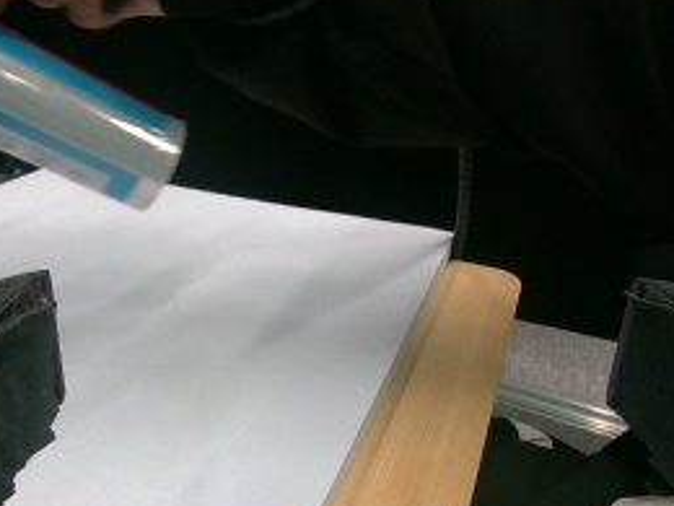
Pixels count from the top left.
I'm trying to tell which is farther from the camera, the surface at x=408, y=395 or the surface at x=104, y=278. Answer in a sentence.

The surface at x=104, y=278 sits farther back.

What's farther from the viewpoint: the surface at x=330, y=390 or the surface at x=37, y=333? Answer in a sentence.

The surface at x=330, y=390, it's more distant.

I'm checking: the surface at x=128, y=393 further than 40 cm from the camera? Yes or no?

No

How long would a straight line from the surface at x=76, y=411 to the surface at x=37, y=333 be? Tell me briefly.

About 25.5 cm apart.

